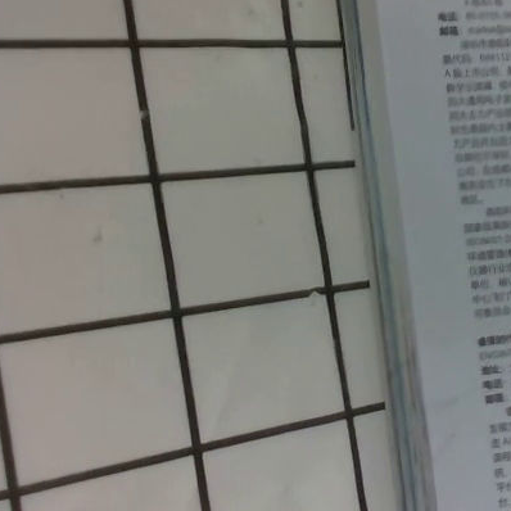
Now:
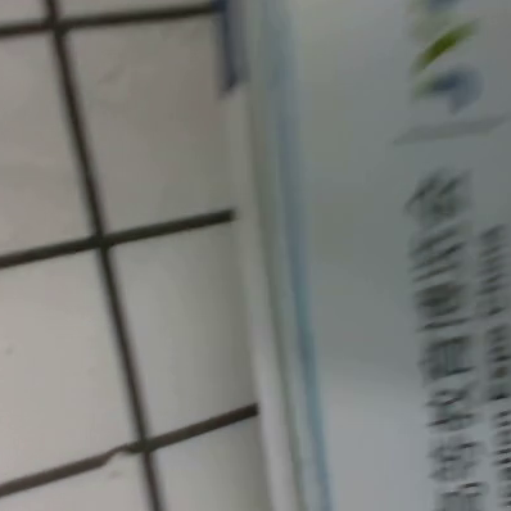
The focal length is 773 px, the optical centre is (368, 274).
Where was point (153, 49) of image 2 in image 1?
[343, 55]
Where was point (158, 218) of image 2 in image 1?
[341, 156]
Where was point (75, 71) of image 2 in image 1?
[300, 65]
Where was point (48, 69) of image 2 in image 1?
[286, 63]
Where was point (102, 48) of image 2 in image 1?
[315, 52]
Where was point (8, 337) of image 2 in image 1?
[258, 215]
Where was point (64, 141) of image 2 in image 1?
[293, 105]
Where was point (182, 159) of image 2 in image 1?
[356, 122]
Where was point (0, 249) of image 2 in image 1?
[256, 164]
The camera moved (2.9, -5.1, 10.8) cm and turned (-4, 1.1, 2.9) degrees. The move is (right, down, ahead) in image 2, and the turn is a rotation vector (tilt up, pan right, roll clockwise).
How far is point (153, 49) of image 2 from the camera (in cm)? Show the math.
In image 1: (343, 55)
Lens distortion: small
With the camera's turn undone = (343, 55) rotated by (4, -1.1, -2.9) degrees = (315, -3)
Shift in x = 315 - 153 = 162 px
Pixels from centre = 315 - 368 = -53 px
Depth = (focal length * move right - pixels from centre * move ahead) / shift = (773 * 2.9 - (-53) * 10.8) / 162 = (2241.7 - (-572.4)) / 162 = 2814.1 / 162 = 17.4 cm
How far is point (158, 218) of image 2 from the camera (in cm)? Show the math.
In image 1: (341, 156)
Lens distortion: small
With the camera's turn undone = (341, 156) rotated by (4, -1.1, -2.9) degrees = (318, 102)
Shift in x = 318 - 158 = 160 px
Pixels from centre = 318 - 368 = -50 px
Depth = (focal length * move right - pixels from centre * move ahead) / shift = (773 * 2.9 - (-50) * 10.8) / 160 = (2241.7 - (-540)) / 160 = 2781.7 / 160 = 17.4 cm
